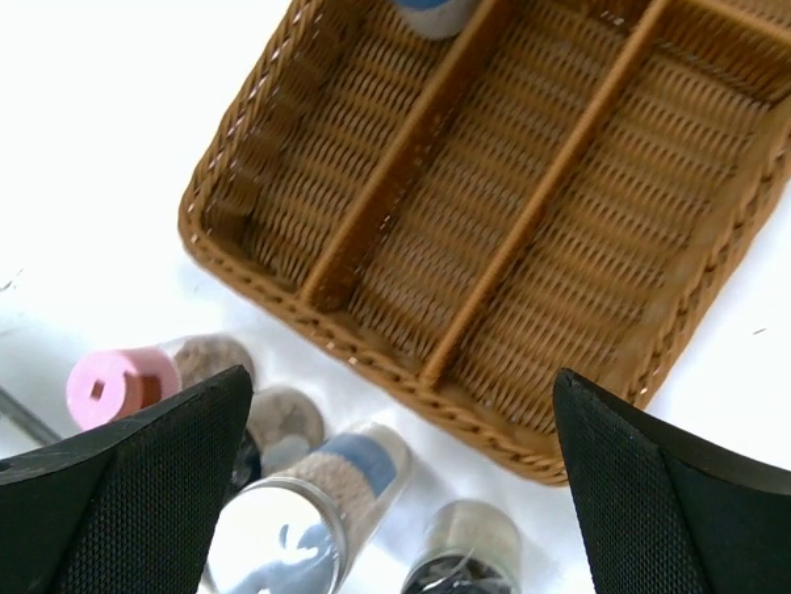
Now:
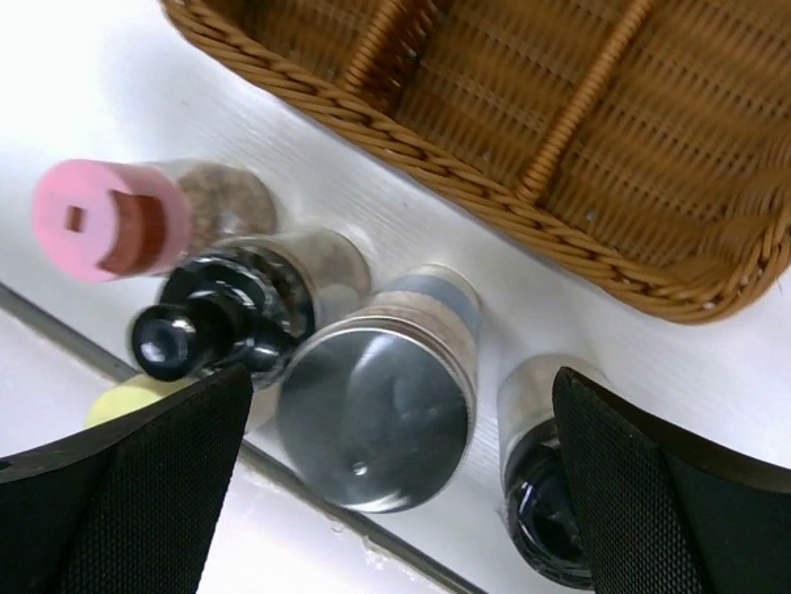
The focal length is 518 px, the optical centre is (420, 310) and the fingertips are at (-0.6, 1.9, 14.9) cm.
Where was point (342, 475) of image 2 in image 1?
out of view
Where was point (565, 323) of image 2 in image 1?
[480, 474]
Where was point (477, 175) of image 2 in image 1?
[392, 365]
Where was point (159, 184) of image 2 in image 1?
[160, 363]
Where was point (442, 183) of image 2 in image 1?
[366, 370]
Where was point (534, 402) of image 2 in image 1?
[439, 541]
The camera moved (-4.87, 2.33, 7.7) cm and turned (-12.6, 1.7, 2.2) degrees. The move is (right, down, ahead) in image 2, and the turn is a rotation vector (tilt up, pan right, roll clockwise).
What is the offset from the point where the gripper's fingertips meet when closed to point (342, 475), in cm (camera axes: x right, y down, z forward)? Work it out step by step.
In image 1: out of view, so can't triangulate
Depth by eye ≈ 14.8 cm
Right of the camera = (x - centre x) * depth / focal length = (342 - 420) * 14.8 / 518 = -2.2 cm
Down from the camera = (y - centre y) * depth / focal length = (475 - 310) * 14.8 / 518 = 4.7 cm
From the fingertips = (right, down, depth) - fingertips = (-2.2, 4.7, 14.8) - (-0.6, 1.9, 14.9) = (-1.6, 2.8, -0.1) cm
Between the fingers? maybe
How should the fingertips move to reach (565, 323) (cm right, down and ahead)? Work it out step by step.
In image 1: (480, 474)
Lens distortion: small
Without the rotation = (480, 474) rotated by (12.6, -1.7, -2.2) degrees = (466, 353)
Shift in x = 466 - 565 = -99 px
Pixels from centre = 466 - 420 = 46 px
Depth = (focal length * move right - pixels from centre * move ahead) / shift = (518 * (-4.87) - 46 * 7.7) / (-99) = (-2522.66 - 354.2) / (-99) = -2876.86 / (-99) = 29.1 cm
Right of the camera = (x - centre x) * depth / focal length = (565 - 420) * 29.1 / 518 = 8.1 cm
Down from the camera = (y - centre y) * depth / focal length = (323 - 310) * 29.1 / 518 = 0.7 cm
From the fingertips = (right, down, depth) - fingertips = (8.1, 0.7, 29.1) - (-0.6, 1.9, 14.9) = (8.7, -1.2, 14.2) cm
Between the fingers? no
